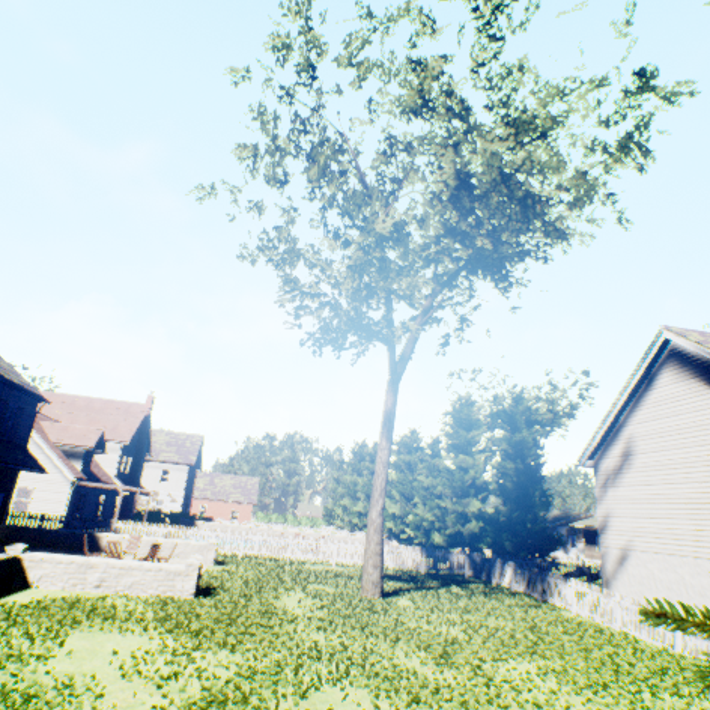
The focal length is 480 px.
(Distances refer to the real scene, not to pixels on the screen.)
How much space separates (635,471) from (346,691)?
15251 millimetres

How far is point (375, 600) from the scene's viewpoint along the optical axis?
17.0 m

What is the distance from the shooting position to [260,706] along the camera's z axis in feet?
25.4

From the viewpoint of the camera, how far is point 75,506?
31228 mm

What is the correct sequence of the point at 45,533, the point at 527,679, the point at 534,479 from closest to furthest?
the point at 527,679 < the point at 45,533 < the point at 534,479

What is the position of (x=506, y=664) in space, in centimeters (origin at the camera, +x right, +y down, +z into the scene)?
(336, 695, 1116)

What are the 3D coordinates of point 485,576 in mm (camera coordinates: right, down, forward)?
(7349, 12686, 28268)

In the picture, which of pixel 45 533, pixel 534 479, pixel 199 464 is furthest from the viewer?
pixel 199 464

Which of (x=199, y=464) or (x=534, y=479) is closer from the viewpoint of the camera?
(x=534, y=479)

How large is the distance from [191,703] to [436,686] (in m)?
4.57

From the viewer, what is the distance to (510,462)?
110ft

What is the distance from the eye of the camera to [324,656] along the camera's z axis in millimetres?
10137

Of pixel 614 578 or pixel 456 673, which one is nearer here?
pixel 456 673

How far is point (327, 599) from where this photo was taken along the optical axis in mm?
16384

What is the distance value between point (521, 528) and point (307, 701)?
2670 centimetres

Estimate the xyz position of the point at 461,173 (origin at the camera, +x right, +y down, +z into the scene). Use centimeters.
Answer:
(361, -630, 1682)

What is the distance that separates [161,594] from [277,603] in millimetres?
3462

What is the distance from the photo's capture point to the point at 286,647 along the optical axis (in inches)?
418

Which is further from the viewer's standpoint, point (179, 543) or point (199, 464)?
point (199, 464)

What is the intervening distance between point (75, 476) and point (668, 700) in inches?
1227

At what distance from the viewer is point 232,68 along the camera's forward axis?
17020mm

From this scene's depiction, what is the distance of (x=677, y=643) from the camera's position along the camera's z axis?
14.6m

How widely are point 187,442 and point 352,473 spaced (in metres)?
23.4
